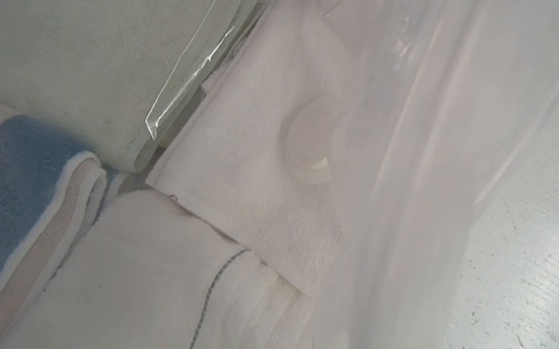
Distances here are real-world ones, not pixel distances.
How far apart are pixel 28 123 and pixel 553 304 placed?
370 mm

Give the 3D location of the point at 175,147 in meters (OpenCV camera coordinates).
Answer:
(-0.068, -0.018, 0.282)

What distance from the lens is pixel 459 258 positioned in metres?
0.278

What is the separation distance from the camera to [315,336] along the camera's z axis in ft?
0.906

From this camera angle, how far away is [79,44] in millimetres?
310

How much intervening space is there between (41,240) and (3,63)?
5.19 inches

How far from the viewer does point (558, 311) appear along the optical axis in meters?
0.268

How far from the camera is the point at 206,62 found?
297mm

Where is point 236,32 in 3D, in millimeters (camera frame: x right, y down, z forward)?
(-31, -100, 301)

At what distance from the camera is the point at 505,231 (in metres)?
0.279

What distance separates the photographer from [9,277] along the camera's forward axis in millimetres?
274

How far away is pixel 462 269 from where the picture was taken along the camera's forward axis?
0.277 m

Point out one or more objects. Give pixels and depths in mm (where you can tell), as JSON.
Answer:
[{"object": "towels", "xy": [102, 5], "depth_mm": 316}, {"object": "bag", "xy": [535, 23]}]

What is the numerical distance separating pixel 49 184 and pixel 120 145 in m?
0.047

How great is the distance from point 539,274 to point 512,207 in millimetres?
43
